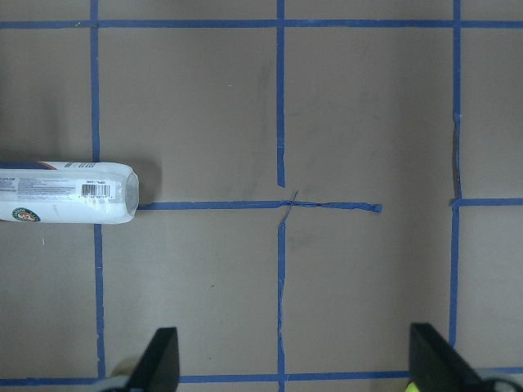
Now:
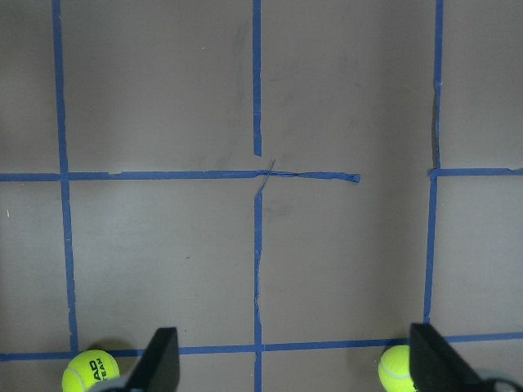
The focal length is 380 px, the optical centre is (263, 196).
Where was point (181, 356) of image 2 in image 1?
[206, 383]
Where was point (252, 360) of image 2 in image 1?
[275, 390]
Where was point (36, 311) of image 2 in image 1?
[66, 337]
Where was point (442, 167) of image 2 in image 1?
[464, 197]
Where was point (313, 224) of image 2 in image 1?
[335, 254]
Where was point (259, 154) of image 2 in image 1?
[282, 185]
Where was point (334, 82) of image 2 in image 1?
[355, 116]
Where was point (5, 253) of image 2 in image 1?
[39, 280]
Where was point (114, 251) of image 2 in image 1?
[142, 279]
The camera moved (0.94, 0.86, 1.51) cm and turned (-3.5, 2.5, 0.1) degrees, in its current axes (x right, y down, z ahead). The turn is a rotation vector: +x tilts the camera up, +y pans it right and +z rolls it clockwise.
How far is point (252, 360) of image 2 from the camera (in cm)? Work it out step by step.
Match in image 1: (275, 390)
Lens distortion: small
Corrected for the turn = (275, 390) rotated by (3.5, -2.5, -0.1) degrees = (259, 362)
Disparity in x = 259 − 252 = 7 px, too small to triangulate
Depth ≈ 53.8 cm
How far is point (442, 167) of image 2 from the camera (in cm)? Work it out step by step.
Match in image 1: (464, 197)
Lens distortion: small
Corrected for the turn = (464, 197) rotated by (3.5, -2.5, -0.1) degrees = (444, 174)
Disparity in y = 174 − 167 = 7 px, too small to triangulate
Depth ≈ 52.5 cm
